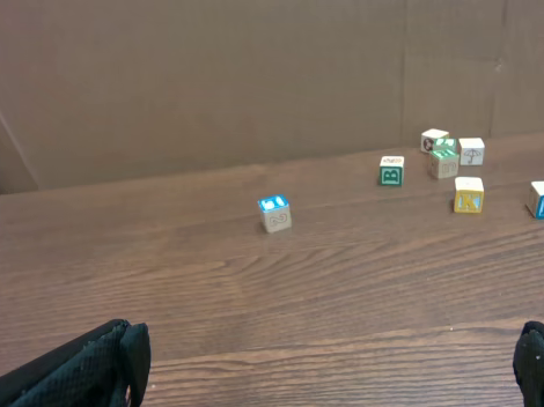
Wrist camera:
Which way, and how far, should the hand shift sideways to be centered on the green-faced cube near (391, 162) (cm)?
Right by 9.9 centimeters
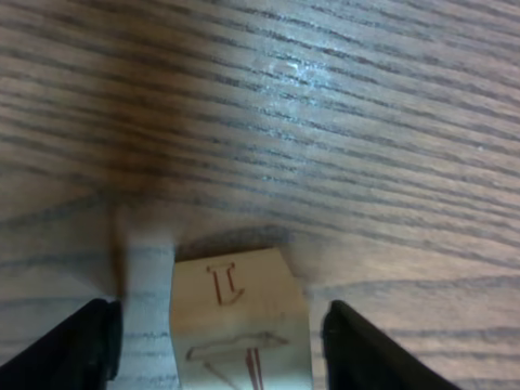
Which way, and how far, should the hand shift sideways to be centered on the red drawing near (228, 294) (cm)?
Right by 0.5 centimeters
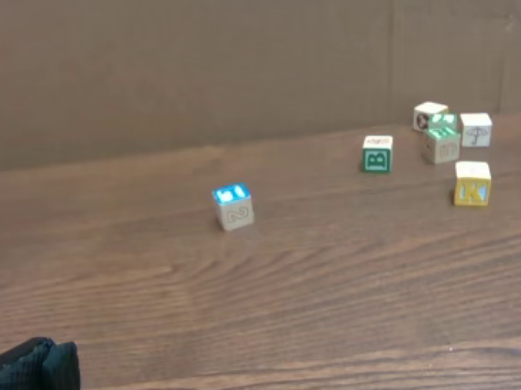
Which way, and how far, should the hand shift sideways to be centered on the green-faced cube near (377, 143) (cm)?
Right by 9.9 centimeters
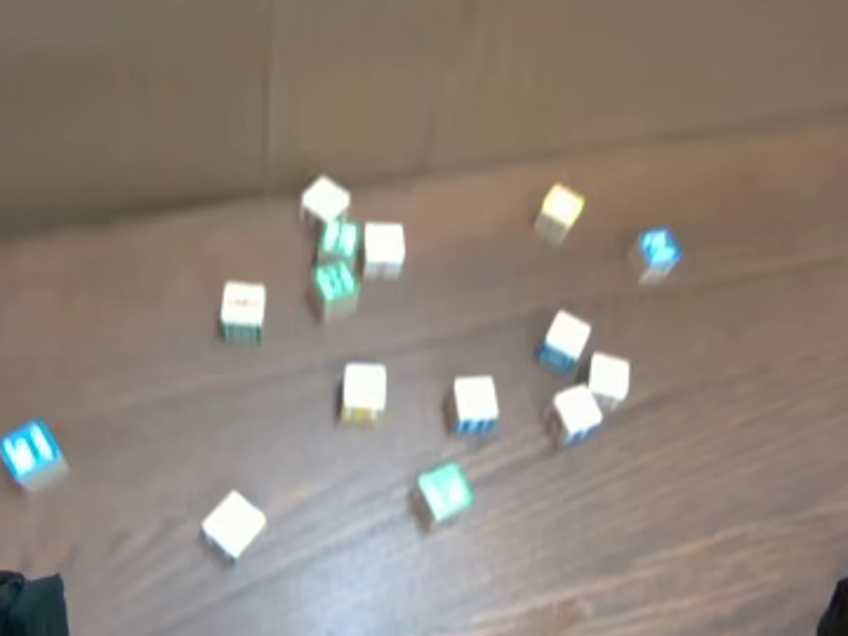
Which way, and how far, should the hand shift sideways to be centered on the green-faced cube near (446, 495) (cm)?
Right by 2.2 centimeters
